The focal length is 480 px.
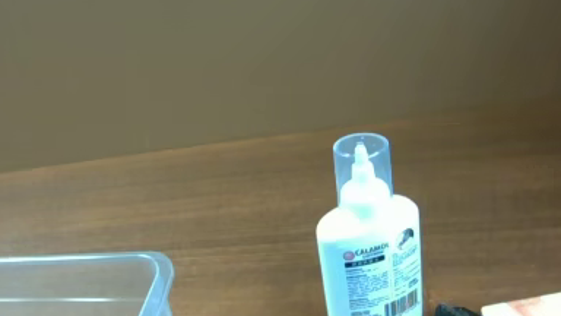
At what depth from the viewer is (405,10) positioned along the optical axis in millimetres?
524

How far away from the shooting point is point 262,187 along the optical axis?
1.675 ft

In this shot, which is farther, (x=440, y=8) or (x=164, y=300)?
(x=440, y=8)

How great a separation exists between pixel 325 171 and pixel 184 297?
0.712 ft

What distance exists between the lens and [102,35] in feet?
1.794

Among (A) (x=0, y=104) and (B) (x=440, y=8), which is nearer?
(B) (x=440, y=8)

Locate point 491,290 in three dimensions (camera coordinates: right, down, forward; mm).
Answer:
(143, 91, 347)

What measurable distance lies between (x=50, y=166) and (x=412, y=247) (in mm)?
541

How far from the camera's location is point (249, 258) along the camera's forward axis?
16.11 inches

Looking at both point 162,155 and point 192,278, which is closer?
point 192,278

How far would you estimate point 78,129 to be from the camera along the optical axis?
2.005ft

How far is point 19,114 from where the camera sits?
0.605 meters

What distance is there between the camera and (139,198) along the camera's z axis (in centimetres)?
52.7

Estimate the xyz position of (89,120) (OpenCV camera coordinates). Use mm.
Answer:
(-255, -50, 604)

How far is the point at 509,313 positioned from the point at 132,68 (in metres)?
0.464

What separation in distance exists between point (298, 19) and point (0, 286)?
1.293 ft

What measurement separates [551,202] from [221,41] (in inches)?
14.15

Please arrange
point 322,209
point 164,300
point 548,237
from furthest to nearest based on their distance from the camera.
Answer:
point 322,209
point 548,237
point 164,300

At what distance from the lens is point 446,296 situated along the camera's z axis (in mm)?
347

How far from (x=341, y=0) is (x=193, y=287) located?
33.4cm

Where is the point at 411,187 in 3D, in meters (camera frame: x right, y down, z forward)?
(0.122, 0.028, 0.474)

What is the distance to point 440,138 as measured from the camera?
0.558 meters

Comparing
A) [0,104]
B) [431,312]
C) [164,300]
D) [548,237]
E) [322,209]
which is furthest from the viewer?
[0,104]
